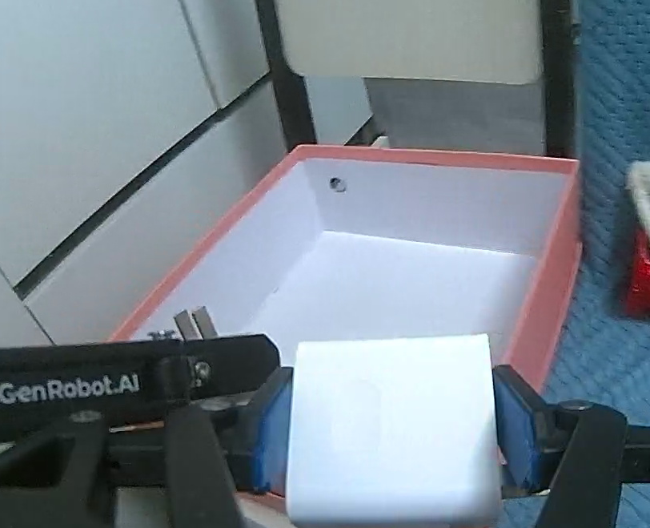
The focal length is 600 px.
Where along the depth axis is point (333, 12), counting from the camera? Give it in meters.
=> 0.579m
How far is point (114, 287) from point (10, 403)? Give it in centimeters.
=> 60.1cm
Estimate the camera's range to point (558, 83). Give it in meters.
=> 0.474m
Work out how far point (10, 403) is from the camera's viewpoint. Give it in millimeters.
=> 106mm
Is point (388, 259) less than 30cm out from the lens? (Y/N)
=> N
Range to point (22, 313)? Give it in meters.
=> 0.578m
